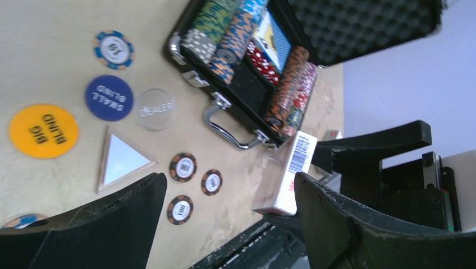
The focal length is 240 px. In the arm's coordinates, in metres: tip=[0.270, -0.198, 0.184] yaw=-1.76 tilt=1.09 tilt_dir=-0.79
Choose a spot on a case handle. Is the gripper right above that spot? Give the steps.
Case handle: at (224, 126)
Where the gripper would land: (120, 158)
Gap right in the picture ≈ 0.155 m
Gap up in the picture ≈ 0.039 m
Picture right, in the arm's axes = (cos(yaw), sin(yaw)) = (cos(-1.76), sin(-1.76)) = (-0.188, -0.982)
Picture up, in the arm's axes = (-sin(yaw), cos(yaw)) = (0.982, -0.188)
Move = gap right × picture right + gap up × picture up = 0.155 × (-0.188, -0.982) + 0.039 × (0.982, -0.188) = (0.009, -0.160) m
Target = tip + move = (0.270, -0.198) + (0.009, -0.160) = (0.279, -0.358) m
Distance to move = √(0.009² + (-0.160)²) = 0.160 m
Lined up (within 0.02 m)? 0.160 ≥ 0.02, so no
